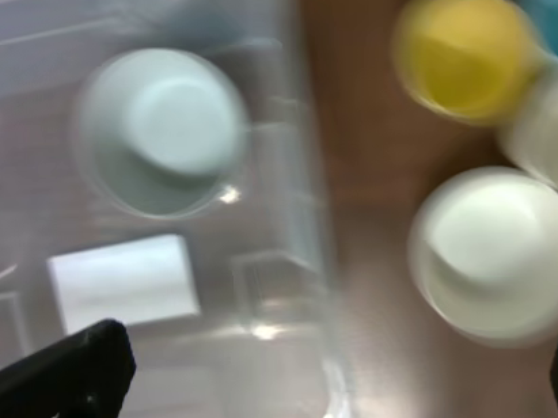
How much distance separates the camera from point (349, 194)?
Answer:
358 millimeters
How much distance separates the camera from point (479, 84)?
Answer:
261 millimeters
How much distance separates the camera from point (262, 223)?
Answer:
374 millimeters
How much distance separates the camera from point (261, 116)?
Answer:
363 millimeters
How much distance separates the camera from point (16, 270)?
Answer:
422 millimeters
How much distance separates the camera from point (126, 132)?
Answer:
376 millimeters
